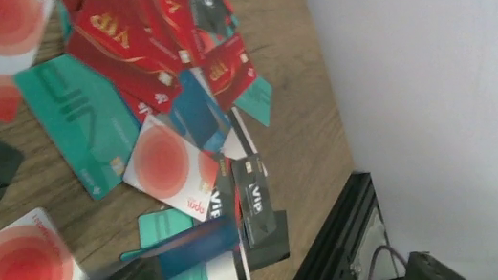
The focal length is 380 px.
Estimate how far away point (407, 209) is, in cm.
72.4
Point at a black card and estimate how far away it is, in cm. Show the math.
Position in the image: (249, 171)
Endpoints: (244, 157), (262, 238)
Apparent size = √((262 − 244)² + (238 − 157)²) = 83 px
Actual size ≈ 8.5 cm
Distance from the camera = focal length × actual size ÷ apparent size = 380 × 8.5 ÷ 83 = 38.9 cm
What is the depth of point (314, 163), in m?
0.53
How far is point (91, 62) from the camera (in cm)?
24.2
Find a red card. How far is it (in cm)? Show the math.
Position in the image: (229, 72)
Endpoints: (217, 47), (240, 93)
Apparent size = √((240 − 217)² + (93 − 47)²) = 51 px
Actual size ≈ 5.2 cm
Distance from the camera = focal length × actual size ÷ apparent size = 380 × 5.2 ÷ 51 = 38.7 cm
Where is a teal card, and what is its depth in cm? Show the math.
Position in the image: (87, 119)
Endpoints: (47, 62), (122, 171)
Apparent size = √((122 − 47)² + (171 − 62)²) = 132 px
Actual size ≈ 8.0 cm
Distance from the camera = focal length × actual size ÷ apparent size = 380 × 8.0 ÷ 132 = 23.0 cm
